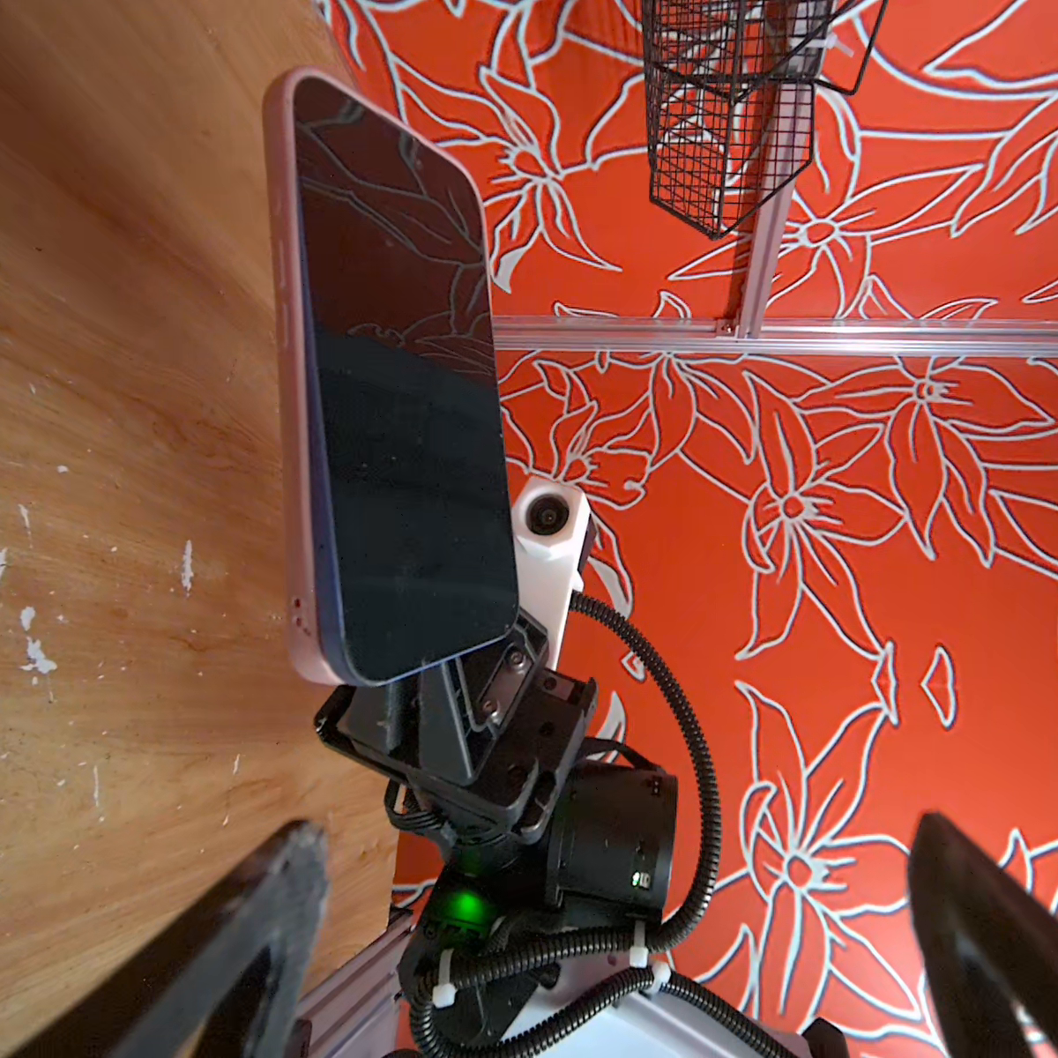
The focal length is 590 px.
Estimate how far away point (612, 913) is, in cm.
27.2
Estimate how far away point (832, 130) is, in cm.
56.3
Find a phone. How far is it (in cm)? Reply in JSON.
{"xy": [401, 548], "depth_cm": 16.0}
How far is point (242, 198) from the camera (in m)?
0.396
